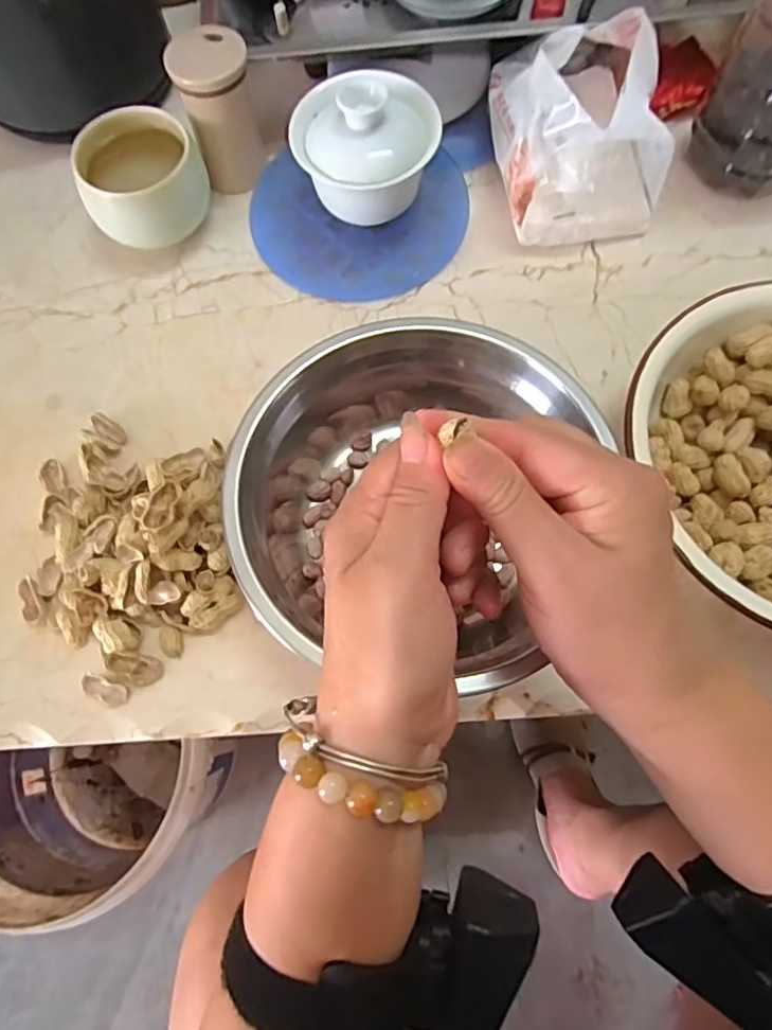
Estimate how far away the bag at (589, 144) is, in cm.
39.6
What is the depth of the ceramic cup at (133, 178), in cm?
40.7
